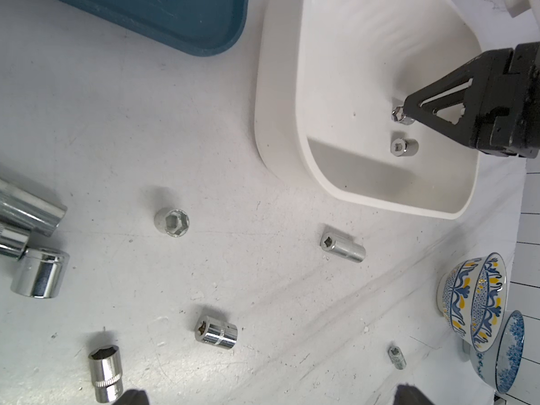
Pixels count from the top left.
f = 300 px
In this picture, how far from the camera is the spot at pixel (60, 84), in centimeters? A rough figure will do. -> 16 centimeters
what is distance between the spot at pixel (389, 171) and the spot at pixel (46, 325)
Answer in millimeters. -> 319 millimeters
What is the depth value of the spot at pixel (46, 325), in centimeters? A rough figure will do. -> 15 centimeters
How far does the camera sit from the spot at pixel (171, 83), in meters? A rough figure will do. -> 0.19 meters
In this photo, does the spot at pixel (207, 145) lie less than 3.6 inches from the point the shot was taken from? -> No
